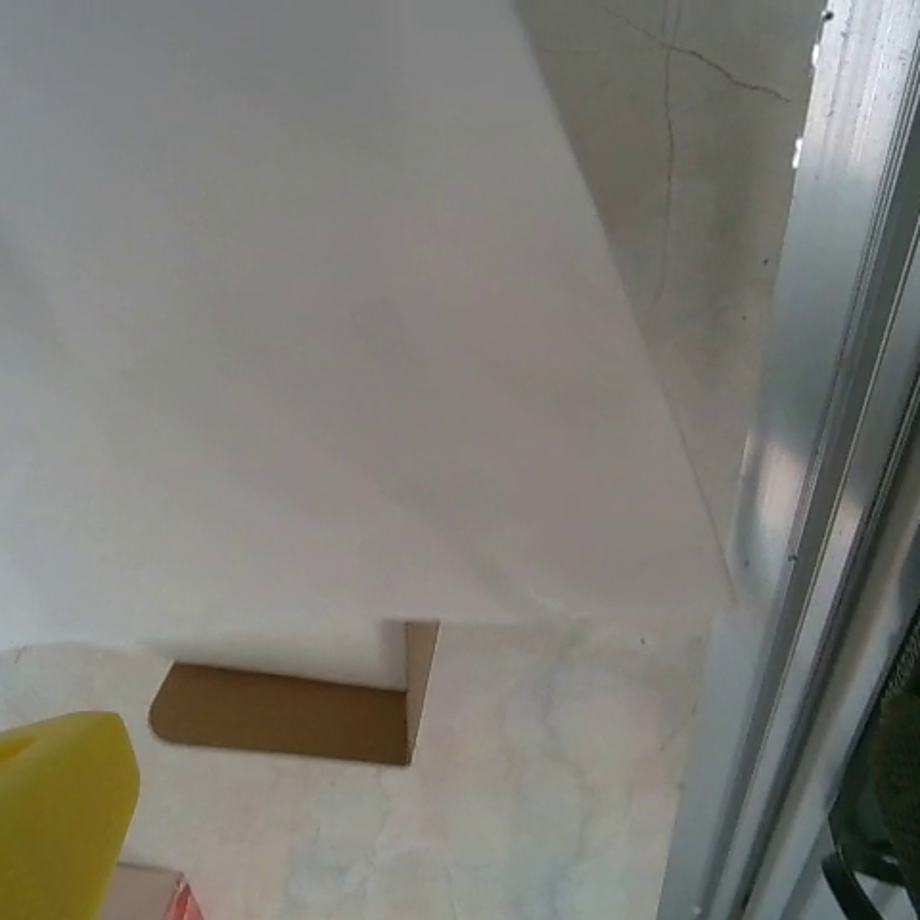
**Question:** Looking through the wrist camera, on which side of the gripper would you not find the metal rail at (850, 384): right or left?
**Answer:** left

**Question:** Which of left or right would make the claim 'the metal rail at (850, 384) isn't on the gripper's ___' a lie, judging by the camera view?
**Answer:** right

**Question:** If this photo were cut into a left photo and a right photo, which one, left or right, would the white napkin at (275, 288) mostly fit into?
**Answer:** left

